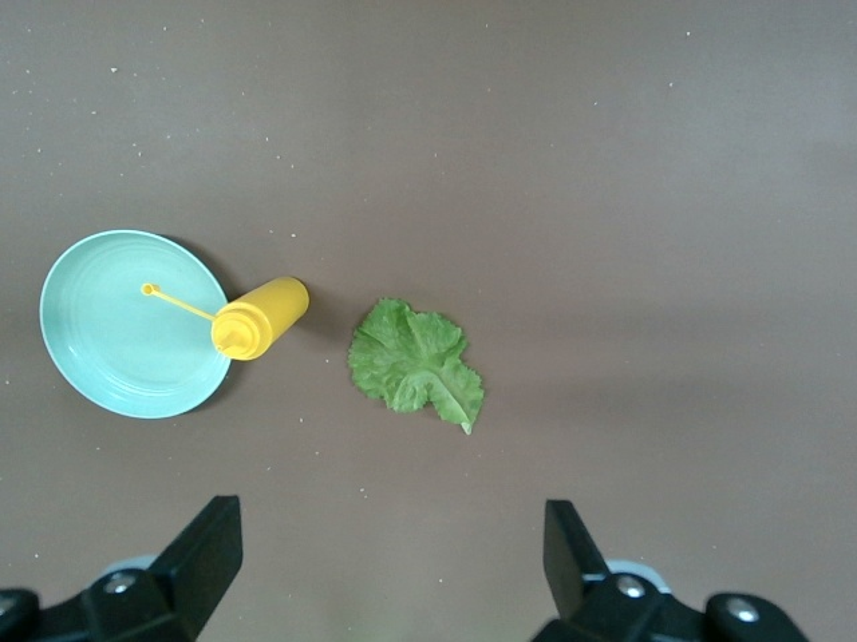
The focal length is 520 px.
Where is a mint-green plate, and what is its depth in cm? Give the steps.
Location: (127, 321)
Opposite edges: (134, 230), (134, 416)
Size in pixels = 416 − 230 = 186 px
Physical size ≈ 19.8 cm
Depth = focal length × physical size / size in pixels = 520 × 19.8 / 186 = 55.4 cm
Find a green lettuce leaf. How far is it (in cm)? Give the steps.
Location: (413, 361)
Opposite edges: (353, 338), (482, 386)
Size in pixels = √((482 − 353)² + (386 − 338)²) = 138 px
Physical size ≈ 14.7 cm
Depth = focal length × physical size / size in pixels = 520 × 14.7 / 138 = 55.4 cm
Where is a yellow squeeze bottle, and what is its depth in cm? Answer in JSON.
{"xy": [261, 320], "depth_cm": 40.7}
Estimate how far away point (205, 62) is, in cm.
48.9
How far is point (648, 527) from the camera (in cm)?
59.9
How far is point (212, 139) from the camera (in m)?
0.505
